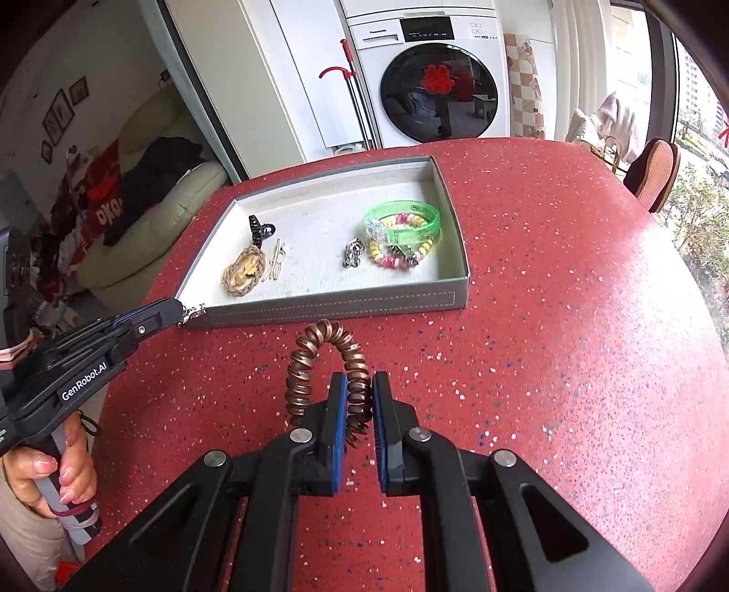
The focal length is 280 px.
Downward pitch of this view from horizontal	49°
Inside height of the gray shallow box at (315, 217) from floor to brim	1.2 inches
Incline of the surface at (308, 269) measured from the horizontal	0°
